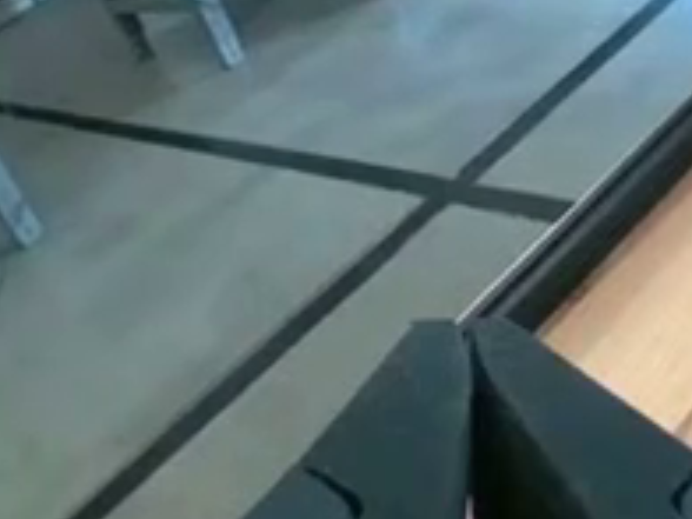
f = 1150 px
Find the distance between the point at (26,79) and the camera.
Looks like 450.2 centimetres.
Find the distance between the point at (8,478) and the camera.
Looks like 222.4 centimetres.
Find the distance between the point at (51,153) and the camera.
Looks like 367.4 centimetres.
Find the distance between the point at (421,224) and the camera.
Looks like 242.2 centimetres.
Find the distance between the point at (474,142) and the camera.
Looks like 263.7 centimetres.
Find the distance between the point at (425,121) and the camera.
Looks like 282.9 centimetres.
